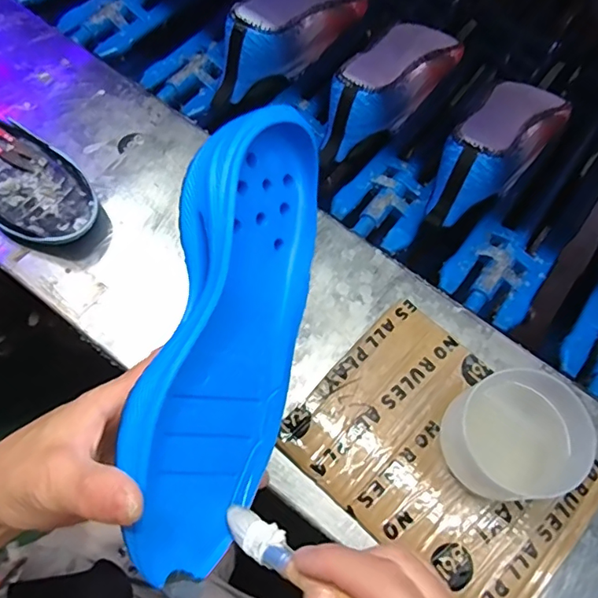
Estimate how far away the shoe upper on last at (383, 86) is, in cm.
57.6
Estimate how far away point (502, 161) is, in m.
0.495
